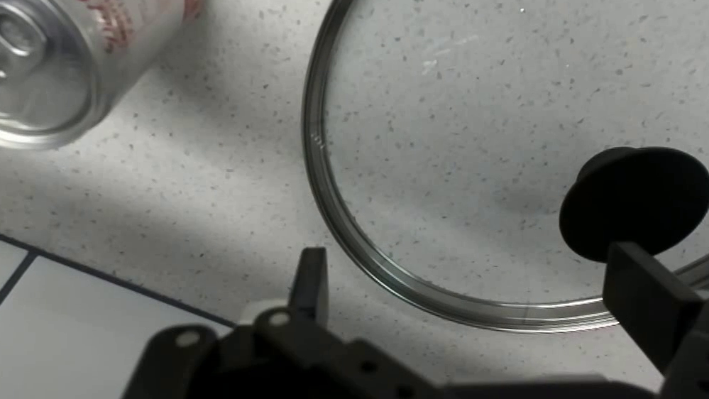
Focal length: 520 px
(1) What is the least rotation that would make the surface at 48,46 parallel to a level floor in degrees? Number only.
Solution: 7
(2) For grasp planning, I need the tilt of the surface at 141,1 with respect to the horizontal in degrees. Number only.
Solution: 89
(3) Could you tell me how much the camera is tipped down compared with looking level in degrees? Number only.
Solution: 53
